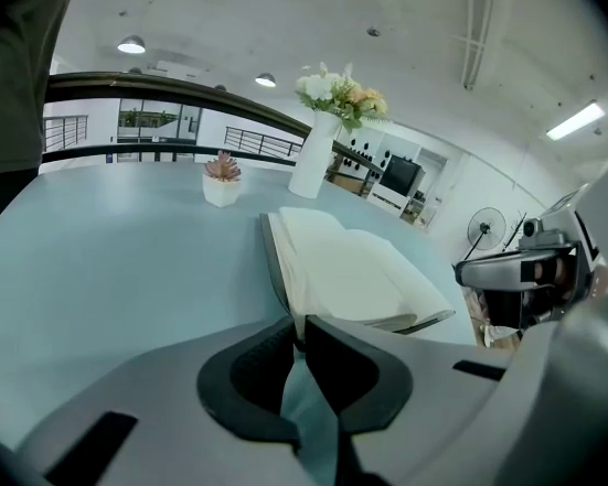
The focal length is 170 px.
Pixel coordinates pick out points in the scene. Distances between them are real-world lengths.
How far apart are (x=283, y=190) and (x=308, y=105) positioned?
24.8cm

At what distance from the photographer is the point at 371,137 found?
178.48 inches

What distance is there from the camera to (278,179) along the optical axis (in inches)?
21.86

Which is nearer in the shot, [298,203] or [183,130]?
[298,203]

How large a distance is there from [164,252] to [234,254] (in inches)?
2.89

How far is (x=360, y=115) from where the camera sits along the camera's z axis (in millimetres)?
354

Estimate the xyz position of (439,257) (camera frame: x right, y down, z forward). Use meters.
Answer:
(0.439, 0.052, 0.456)

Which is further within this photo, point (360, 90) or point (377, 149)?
point (377, 149)

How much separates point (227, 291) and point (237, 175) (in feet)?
0.648

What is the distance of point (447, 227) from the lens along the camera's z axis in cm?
264.2

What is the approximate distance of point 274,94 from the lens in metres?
3.789

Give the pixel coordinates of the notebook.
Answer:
(349, 270)

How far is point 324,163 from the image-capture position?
434 mm

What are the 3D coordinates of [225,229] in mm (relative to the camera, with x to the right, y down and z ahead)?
(-104, -17, 206)

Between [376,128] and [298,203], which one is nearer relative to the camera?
[298,203]

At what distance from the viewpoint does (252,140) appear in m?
4.951

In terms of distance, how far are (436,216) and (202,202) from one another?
377.1 cm

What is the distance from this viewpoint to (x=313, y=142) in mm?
393
